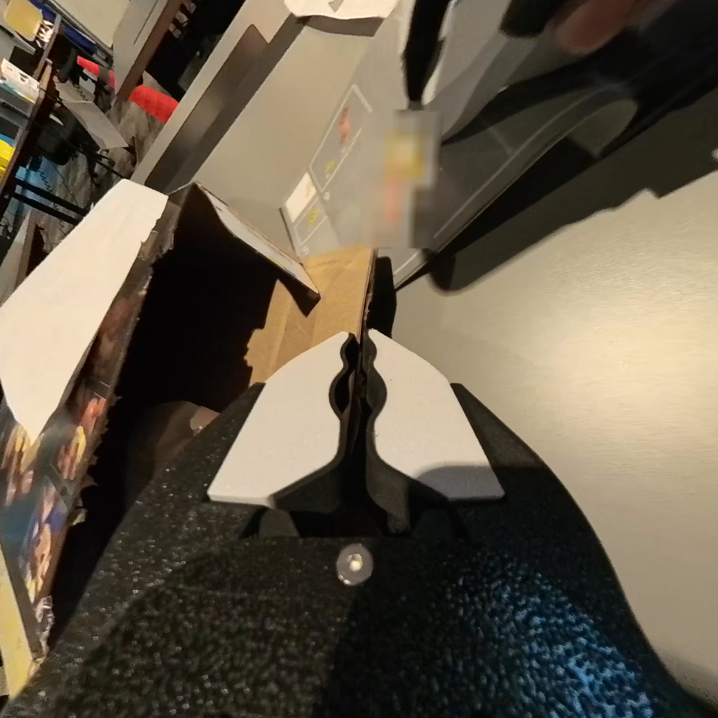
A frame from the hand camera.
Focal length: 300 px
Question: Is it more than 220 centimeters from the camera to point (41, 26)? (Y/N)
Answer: Y

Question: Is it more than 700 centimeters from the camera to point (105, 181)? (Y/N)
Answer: N

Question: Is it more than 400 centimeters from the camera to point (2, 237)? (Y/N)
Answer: N

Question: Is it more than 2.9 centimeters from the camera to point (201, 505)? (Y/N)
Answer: Y

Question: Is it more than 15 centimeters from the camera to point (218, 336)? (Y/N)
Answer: Y

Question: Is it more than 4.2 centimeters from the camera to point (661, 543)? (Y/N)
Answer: Y

